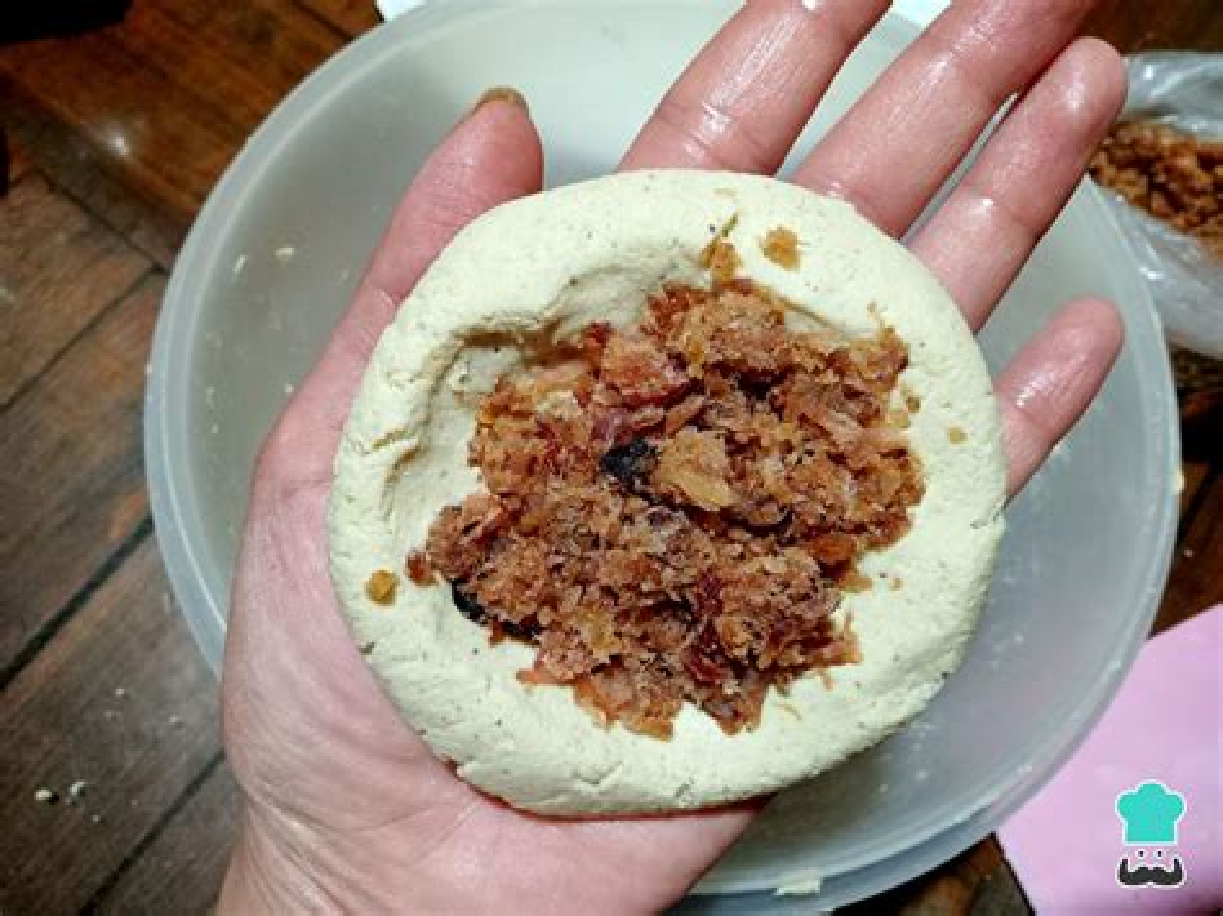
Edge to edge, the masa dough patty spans 9.6 cm.
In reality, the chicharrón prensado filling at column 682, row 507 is 6.9 cm wide.
